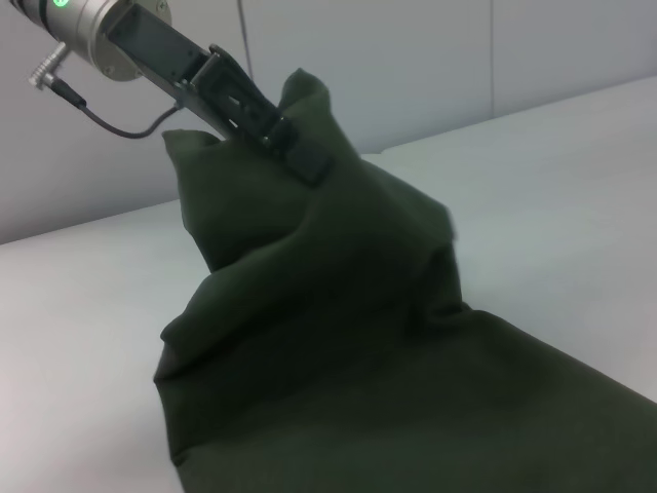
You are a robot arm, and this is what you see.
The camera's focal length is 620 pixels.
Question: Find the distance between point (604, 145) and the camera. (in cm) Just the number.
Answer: 76.5

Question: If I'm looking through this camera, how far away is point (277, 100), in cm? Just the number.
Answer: 82.1

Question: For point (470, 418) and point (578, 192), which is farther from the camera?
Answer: point (578, 192)

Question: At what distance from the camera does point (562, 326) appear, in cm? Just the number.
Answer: 40.6

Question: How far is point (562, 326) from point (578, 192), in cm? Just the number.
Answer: 26.6

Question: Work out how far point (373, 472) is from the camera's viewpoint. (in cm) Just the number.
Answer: 30.7

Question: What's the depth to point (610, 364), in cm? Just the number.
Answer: 36.1

